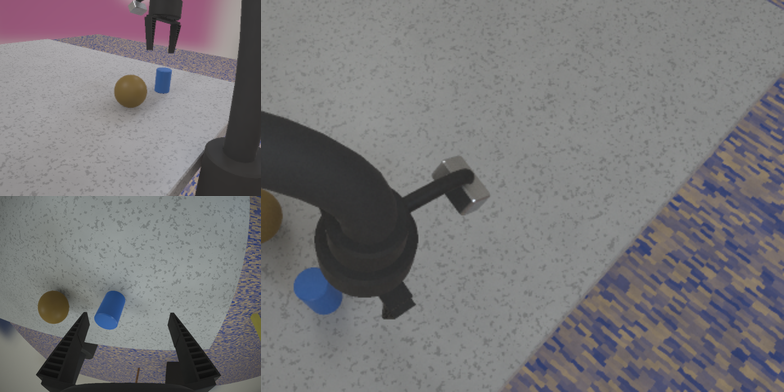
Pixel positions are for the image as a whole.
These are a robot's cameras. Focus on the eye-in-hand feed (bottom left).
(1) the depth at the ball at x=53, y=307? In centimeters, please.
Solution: ~20.8 centimeters
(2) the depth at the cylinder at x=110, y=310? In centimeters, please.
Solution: ~18.6 centimeters
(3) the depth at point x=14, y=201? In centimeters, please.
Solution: ~13.6 centimeters
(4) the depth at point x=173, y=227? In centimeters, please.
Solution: ~14.2 centimeters
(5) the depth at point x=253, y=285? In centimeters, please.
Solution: ~92.1 centimeters
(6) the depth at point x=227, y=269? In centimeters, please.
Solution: ~15.6 centimeters
